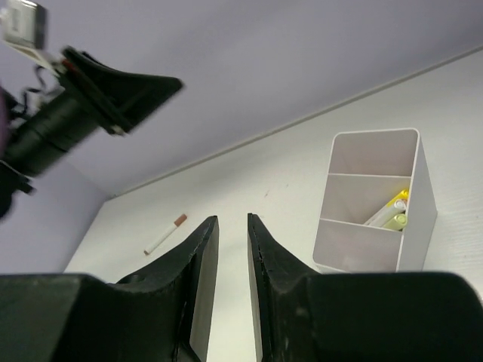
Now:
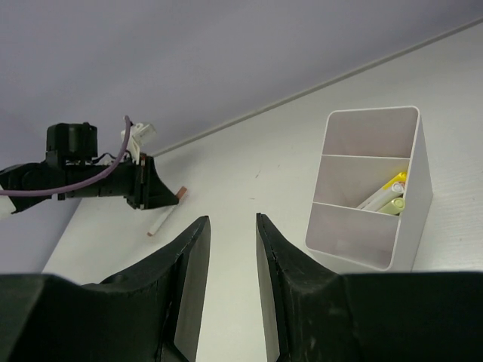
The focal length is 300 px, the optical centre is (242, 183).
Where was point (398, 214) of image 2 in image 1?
[401, 230]
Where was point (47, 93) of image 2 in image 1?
hidden
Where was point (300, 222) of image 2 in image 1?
[308, 239]
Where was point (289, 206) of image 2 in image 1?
[297, 224]
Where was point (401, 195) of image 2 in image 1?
[404, 212]
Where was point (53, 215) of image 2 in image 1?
[68, 231]
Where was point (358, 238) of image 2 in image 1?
[364, 254]
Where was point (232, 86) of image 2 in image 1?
[243, 109]
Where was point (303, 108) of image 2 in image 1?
[311, 130]
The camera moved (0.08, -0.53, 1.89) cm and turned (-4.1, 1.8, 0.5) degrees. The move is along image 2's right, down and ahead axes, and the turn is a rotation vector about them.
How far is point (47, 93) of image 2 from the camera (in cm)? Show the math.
In image 1: hidden, so can't triangulate
Depth ≈ 77.2 cm
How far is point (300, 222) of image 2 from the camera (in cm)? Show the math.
In image 1: (308, 239)
Lens distortion: small
With the camera's turn undone = (308, 239) rotated by (4.1, -1.8, -0.5) degrees = (298, 216)
Parallax in y = 216 - 222 = -6 px, too small to triangulate
Depth ≈ 43.6 cm
